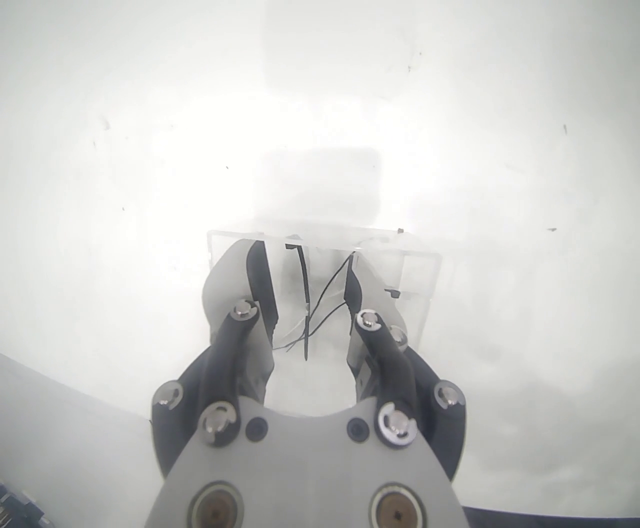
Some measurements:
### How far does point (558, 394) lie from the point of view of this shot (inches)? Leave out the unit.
5.3

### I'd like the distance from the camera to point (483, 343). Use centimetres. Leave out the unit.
13.5

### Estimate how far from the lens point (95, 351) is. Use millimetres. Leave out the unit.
194

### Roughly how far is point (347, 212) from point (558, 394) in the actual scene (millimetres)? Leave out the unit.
175

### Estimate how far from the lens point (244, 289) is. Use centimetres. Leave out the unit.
8.9

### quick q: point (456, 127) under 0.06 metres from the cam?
nope

